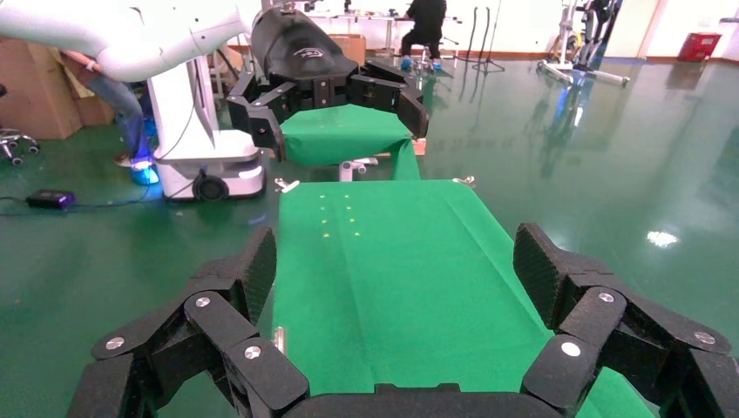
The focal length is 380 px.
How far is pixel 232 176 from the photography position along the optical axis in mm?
2059

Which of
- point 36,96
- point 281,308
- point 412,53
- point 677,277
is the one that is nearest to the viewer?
point 281,308

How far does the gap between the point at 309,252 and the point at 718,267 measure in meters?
1.952

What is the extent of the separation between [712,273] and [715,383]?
219.7cm

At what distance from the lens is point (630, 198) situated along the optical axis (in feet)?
7.286

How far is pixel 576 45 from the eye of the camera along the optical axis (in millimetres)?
4461

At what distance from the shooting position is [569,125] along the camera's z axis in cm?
313.6

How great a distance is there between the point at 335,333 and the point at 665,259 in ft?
6.033

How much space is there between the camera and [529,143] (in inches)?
112.46

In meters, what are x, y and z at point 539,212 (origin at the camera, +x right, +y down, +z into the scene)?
(0.930, -0.002, 2.100)

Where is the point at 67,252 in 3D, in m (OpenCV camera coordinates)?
(-1.381, 0.176, 1.707)

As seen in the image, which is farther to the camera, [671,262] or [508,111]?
[508,111]

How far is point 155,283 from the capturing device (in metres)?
1.549

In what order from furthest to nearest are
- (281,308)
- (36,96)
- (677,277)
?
(36,96)
(677,277)
(281,308)

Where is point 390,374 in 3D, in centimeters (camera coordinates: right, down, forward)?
(2.9, 24.8, 58.1)

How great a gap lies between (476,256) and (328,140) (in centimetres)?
92.8

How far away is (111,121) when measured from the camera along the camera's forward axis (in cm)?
307.6

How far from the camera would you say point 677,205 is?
7.092 feet

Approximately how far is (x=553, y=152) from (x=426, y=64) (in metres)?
2.236

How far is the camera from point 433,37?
4.193 m

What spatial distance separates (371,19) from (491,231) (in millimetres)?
3960

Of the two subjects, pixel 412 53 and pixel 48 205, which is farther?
pixel 412 53
